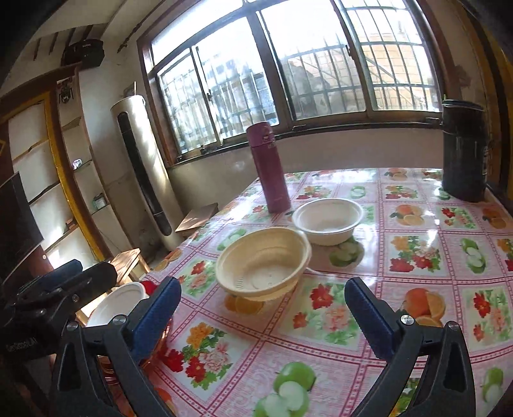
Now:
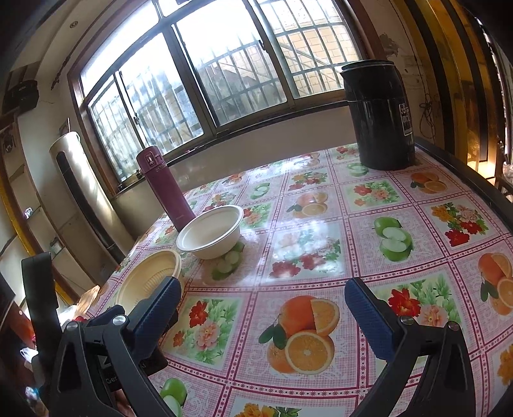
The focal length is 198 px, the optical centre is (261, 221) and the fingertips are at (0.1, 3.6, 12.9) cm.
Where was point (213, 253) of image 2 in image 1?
[333, 241]
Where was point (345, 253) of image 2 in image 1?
[444, 261]
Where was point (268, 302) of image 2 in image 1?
[393, 290]
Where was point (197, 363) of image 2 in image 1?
[327, 344]
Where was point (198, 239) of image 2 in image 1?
[313, 224]
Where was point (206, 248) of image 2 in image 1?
[336, 234]
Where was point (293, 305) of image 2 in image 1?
[414, 295]
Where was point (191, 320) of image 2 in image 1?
[314, 302]
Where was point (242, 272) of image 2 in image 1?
[362, 262]
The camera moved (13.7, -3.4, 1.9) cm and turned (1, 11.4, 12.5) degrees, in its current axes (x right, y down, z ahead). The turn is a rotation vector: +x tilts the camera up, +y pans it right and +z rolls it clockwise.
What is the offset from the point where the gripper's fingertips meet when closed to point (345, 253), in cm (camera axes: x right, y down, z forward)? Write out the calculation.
Match in image 1: (444, 261)
Lens distortion: too large to triangulate
Estimated depth ≈ 23.3 cm
Right of the camera ≈ 10.7 cm
Down from the camera ≈ 4.1 cm
Offset = (right, down, depth) - fingertips = (10.7, 4.1, 23.3) - (0.1, 3.6, 12.9) = (10.6, 0.5, 10.4) cm
Is that point where the fingertips would close? no
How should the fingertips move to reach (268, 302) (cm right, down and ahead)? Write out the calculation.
Match in image 1: (393, 290)
Lens distortion: too large to triangulate
Estimated depth ≈ 21.7 cm
Right of the camera ≈ 0.8 cm
Down from the camera ≈ 9.5 cm
Offset = (right, down, depth) - fingertips = (0.8, 9.5, 21.7) - (0.1, 3.6, 12.9) = (0.7, 5.9, 8.8) cm
Is that point where the fingertips would close? no
